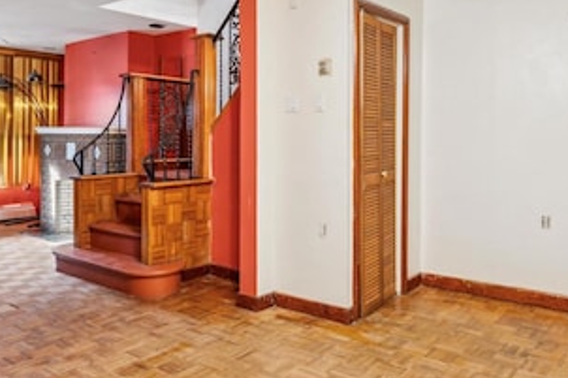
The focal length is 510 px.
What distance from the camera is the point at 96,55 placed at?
7.32m

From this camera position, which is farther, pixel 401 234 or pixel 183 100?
pixel 183 100

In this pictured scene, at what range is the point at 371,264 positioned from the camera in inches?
154

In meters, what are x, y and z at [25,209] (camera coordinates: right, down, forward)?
(-3.95, 0.25, 8.25)

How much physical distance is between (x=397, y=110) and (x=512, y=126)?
0.93 metres

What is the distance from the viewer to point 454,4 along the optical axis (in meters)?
4.11

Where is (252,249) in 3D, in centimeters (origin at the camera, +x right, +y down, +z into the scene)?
(-22, 44, 406)

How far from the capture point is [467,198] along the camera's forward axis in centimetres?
425

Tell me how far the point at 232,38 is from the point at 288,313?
2608mm

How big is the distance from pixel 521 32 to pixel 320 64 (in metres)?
1.67

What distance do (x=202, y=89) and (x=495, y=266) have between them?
3083mm

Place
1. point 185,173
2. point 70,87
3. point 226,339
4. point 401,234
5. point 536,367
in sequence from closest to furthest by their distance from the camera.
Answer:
1. point 536,367
2. point 226,339
3. point 401,234
4. point 185,173
5. point 70,87

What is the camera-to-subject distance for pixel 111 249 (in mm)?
5130

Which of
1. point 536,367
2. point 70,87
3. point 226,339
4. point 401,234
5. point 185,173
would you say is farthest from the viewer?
point 70,87

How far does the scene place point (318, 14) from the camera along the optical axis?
3.62 metres

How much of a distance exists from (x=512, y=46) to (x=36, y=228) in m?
6.75

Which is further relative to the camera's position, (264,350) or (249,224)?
(249,224)

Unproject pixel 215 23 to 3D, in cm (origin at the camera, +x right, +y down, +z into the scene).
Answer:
(-68, -170, 502)

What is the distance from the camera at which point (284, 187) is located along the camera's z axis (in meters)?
4.00

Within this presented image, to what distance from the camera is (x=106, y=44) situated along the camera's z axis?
717cm

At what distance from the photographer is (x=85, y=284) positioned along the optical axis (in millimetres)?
4842

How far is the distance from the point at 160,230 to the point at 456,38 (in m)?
3.06

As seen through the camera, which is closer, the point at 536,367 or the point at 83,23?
the point at 536,367
